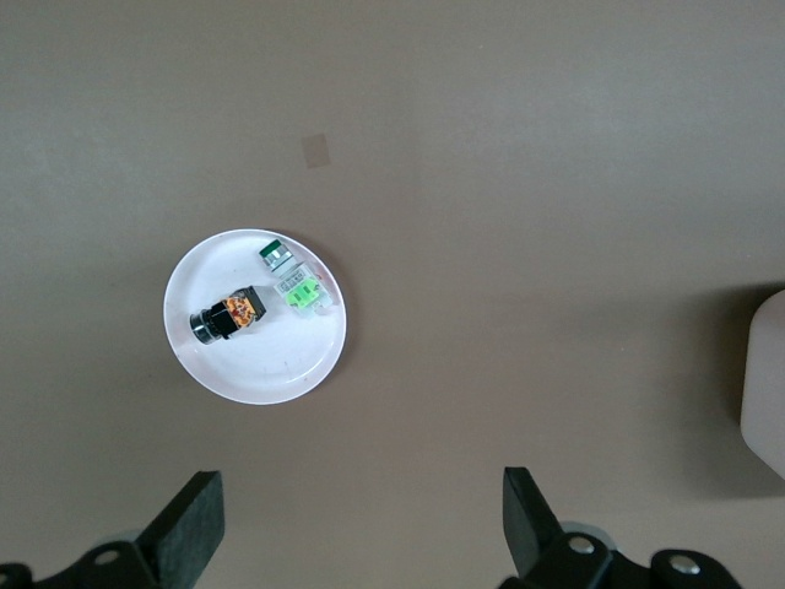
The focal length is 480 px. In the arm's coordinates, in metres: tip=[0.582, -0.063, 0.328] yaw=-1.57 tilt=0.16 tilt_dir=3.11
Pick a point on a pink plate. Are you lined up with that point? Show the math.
Pink plate: at (282, 368)
Where the gripper would land: (387, 280)
Gap right in the picture ~ -0.115 m
Gap up in the picture ~ -0.094 m
Picture right, in the arm's axes = (cos(yaw), sin(yaw)) = (cos(-1.57), sin(-1.57)) = (0.001, -1.000)
Picture up, in the arm's axes = (-sin(yaw), cos(yaw)) = (1.000, 0.001)
Move = gap right * picture right + gap up * picture up = -0.115 * (0.001, -1.000) + (-0.094) * (1.000, 0.001) = (-0.094, 0.115) m
Target = tip + move = (0.582, -0.063) + (-0.094, 0.115) = (0.488, 0.052) m
Distance to move = sqrt((-0.094)**2 + 0.115**2) = 0.149 m
Lined up (within 0.02 m)? 0.149 >= 0.02, so no
